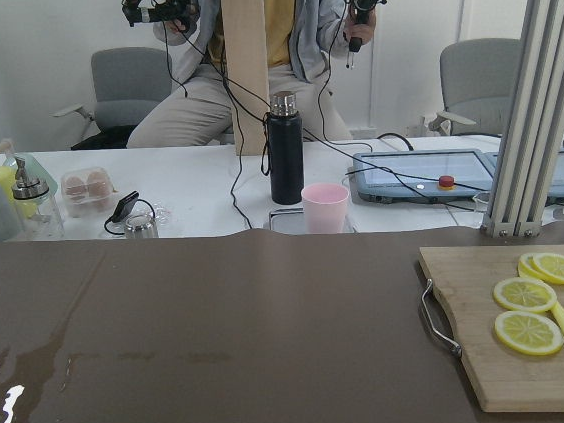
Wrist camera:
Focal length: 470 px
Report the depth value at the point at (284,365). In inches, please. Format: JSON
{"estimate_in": 17.7}
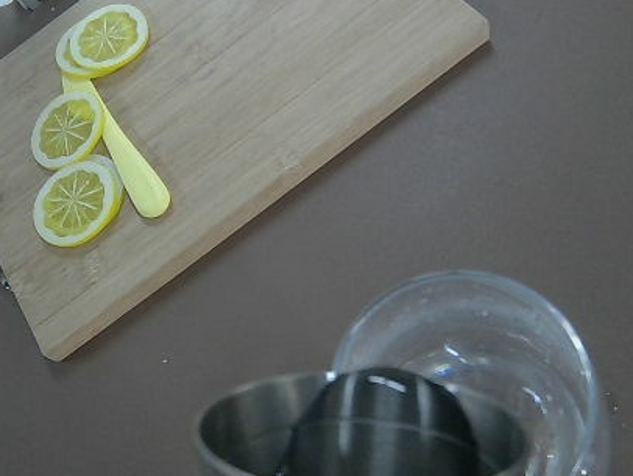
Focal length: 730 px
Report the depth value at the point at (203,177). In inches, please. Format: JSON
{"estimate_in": 17.4}
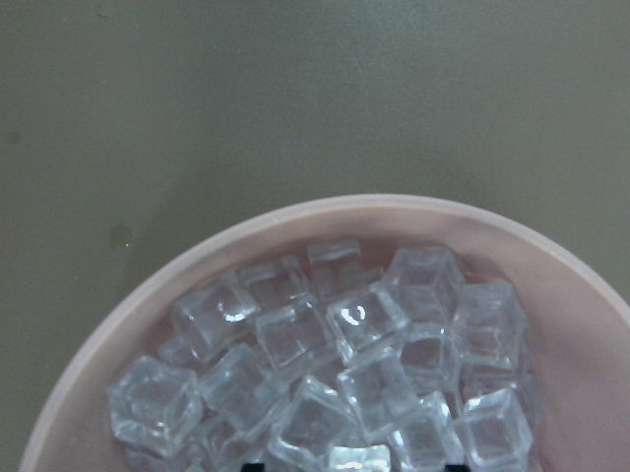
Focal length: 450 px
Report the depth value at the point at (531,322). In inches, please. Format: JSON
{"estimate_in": 7.0}
